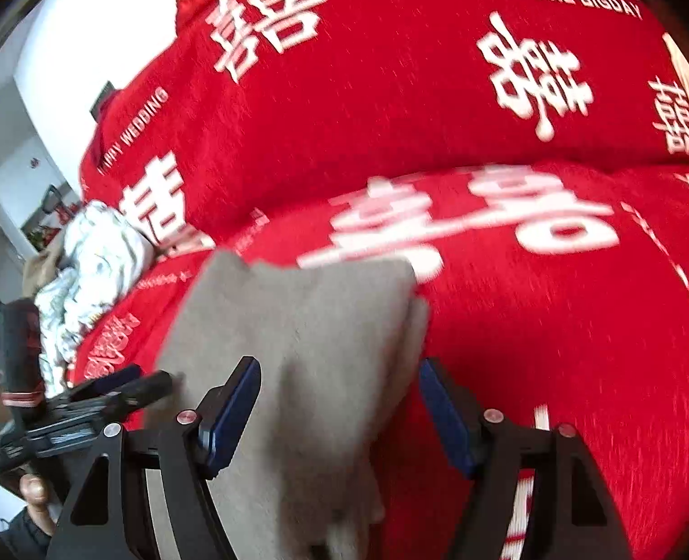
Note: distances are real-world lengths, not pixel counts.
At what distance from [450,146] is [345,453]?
40.8 centimetres

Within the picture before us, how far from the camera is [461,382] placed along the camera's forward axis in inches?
6.15

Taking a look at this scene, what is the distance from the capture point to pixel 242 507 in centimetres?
10.3

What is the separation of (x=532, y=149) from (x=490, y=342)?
0.347m

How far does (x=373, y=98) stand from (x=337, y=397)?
0.393 metres

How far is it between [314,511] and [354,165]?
438 mm

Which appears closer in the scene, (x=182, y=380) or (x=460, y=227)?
(x=182, y=380)

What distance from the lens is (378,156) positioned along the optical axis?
40.1 cm

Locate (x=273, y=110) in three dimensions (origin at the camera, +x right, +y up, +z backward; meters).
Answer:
(-0.117, 0.287, -0.399)

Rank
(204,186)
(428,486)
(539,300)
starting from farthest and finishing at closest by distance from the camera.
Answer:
1. (204,186)
2. (539,300)
3. (428,486)

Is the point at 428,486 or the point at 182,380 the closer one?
the point at 428,486

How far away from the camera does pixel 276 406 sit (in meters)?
0.142

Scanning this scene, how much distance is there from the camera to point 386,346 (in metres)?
0.155

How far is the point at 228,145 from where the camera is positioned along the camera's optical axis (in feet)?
1.494

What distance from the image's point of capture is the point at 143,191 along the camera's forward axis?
60.6cm

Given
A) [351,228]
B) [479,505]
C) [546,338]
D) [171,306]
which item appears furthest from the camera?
[171,306]

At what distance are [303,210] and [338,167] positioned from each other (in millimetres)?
112

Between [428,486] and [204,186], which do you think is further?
[204,186]

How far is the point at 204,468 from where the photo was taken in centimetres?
5.6

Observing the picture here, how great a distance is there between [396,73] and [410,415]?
0.420 metres

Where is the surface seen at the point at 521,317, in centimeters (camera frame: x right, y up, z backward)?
(12.7, -2.6, -17.0)

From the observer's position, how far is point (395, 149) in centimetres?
38.6

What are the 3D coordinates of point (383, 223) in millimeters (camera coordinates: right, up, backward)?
(50, 71, -345)
